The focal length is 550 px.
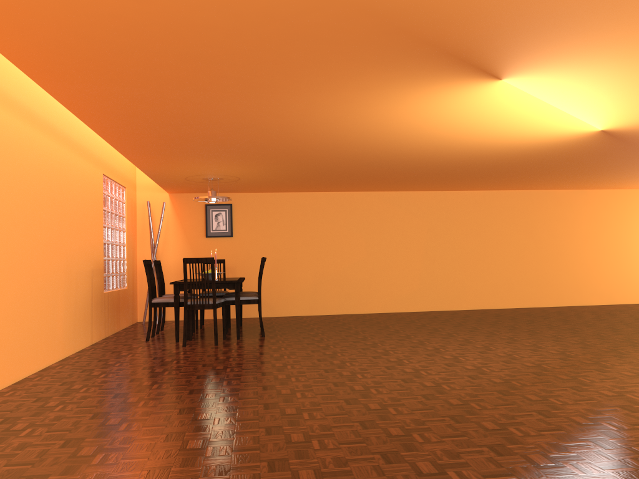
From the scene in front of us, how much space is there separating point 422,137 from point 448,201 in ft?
12.0

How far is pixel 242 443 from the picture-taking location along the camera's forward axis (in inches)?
88.4

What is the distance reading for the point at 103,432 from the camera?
2.45m

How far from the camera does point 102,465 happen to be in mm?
2037

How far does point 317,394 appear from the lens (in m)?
3.05

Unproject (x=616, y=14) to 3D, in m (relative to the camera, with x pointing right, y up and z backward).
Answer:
(1.22, 0.92, -2.27)

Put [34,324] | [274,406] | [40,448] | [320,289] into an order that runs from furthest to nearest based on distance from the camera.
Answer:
[320,289] → [34,324] → [274,406] → [40,448]

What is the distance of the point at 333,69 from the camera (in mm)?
2835

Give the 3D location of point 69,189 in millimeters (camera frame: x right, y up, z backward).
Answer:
(-2131, 423, -4719)

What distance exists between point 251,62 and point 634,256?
759 centimetres

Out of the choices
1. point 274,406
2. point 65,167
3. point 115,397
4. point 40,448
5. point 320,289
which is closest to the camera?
point 40,448

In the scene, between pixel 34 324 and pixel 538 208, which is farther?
pixel 538 208

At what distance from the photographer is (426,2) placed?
6.96 ft

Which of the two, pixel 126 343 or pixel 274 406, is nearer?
pixel 274 406

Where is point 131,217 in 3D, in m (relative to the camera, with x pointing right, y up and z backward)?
(-2.42, 0.28, -7.10)

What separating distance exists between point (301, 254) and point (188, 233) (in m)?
1.56

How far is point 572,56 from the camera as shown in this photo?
8.97ft

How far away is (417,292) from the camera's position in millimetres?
7844

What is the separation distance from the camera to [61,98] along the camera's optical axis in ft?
10.5

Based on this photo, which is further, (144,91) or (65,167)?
(65,167)

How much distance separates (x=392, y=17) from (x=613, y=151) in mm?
3898

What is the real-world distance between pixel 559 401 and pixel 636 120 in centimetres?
240

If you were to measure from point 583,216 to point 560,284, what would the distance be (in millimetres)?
1070
